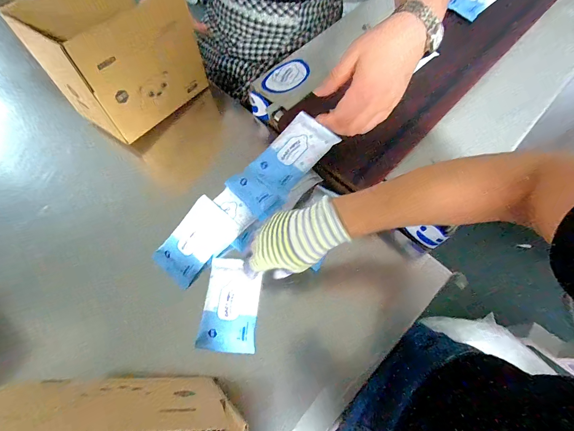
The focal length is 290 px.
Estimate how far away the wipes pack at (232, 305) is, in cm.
43.5
